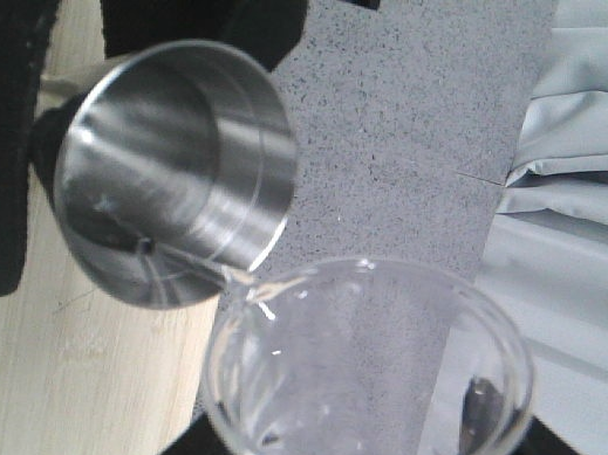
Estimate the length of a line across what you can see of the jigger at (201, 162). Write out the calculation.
Actual size ≈ 4.2 cm
Endpoints: (59, 225), (290, 124)
Size in the image = √((290 − 59)² + (225 − 124)²) = 252 px
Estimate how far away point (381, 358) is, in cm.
10.1
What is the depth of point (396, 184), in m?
0.418
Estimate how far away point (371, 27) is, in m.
0.349
